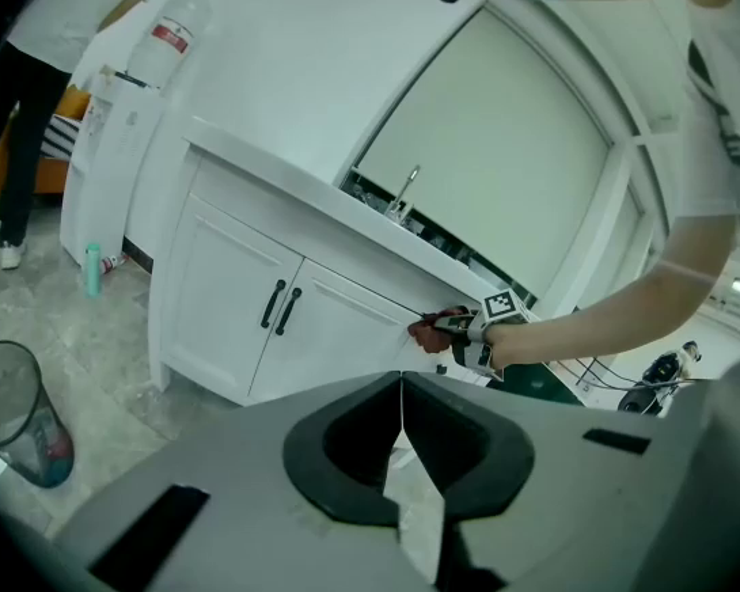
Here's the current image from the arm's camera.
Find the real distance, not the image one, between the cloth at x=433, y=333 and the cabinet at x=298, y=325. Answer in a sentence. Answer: The distance from the cloth at x=433, y=333 to the cabinet at x=298, y=325 is 30 cm.
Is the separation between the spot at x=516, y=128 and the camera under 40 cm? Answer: no
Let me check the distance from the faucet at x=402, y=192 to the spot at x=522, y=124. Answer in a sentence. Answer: Measured point to point, the faucet at x=402, y=192 and the spot at x=522, y=124 are 102 cm apart.
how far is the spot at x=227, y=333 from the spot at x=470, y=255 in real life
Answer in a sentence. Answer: The segment joining the spot at x=470, y=255 and the spot at x=227, y=333 has a length of 119 cm.
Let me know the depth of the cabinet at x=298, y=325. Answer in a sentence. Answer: Measured from the camera, the cabinet at x=298, y=325 is 45 cm away.
